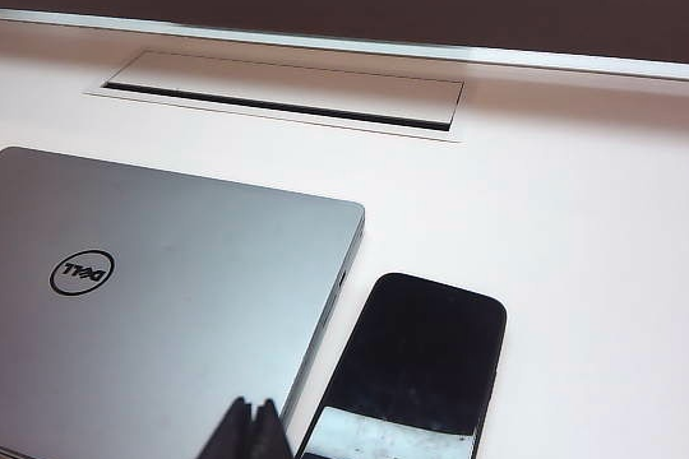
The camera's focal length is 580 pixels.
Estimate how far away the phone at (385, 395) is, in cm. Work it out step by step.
Real size ≈ 8.0 cm
Edge pixels: (330, 382), (483, 420)
Size in the image = √((483 − 330)² + (420 − 382)²) = 158 px
Depth = focal length × real size ÷ size in the image = 580 × 8.0 ÷ 158 = 29.4 cm
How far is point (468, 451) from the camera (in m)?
0.279
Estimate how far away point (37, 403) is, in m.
0.306
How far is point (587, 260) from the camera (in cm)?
38.5
